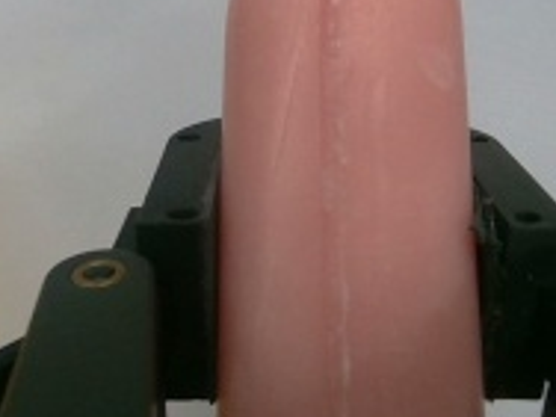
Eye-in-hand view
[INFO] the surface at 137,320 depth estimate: 3 in.
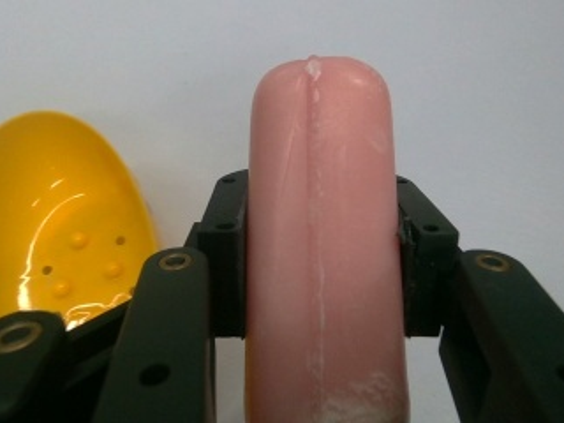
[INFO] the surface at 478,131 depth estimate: 9 in.
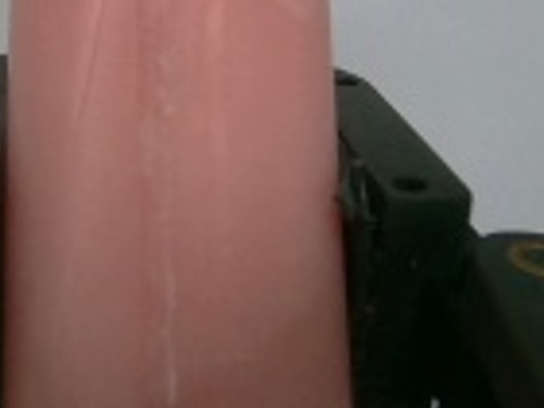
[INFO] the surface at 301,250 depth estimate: 3 in.
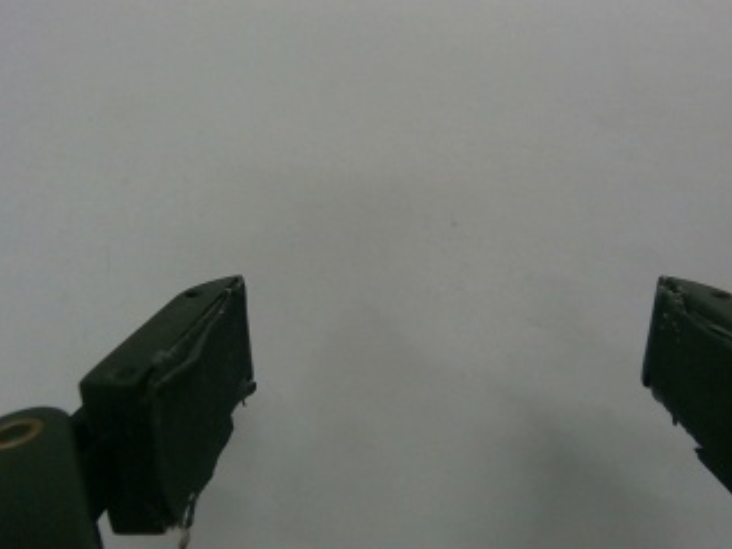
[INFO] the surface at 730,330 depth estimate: 3 in.
